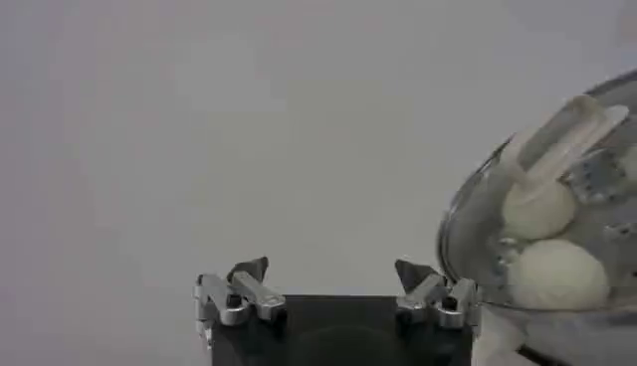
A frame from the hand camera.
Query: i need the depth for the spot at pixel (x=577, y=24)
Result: approx. 549 millimeters
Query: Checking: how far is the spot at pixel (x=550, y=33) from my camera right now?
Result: approx. 553 millimeters
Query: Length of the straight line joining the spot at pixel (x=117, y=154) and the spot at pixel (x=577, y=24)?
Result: approx. 839 millimeters
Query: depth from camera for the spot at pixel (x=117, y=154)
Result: approx. 609 millimeters
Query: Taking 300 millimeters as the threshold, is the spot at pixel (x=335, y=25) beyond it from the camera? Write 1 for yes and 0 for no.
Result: 1
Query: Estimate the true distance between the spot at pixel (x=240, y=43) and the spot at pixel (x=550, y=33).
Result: approx. 528 millimeters
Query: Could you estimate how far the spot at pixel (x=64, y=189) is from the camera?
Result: approx. 626 millimeters
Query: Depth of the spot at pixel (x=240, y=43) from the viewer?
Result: approx. 562 millimeters
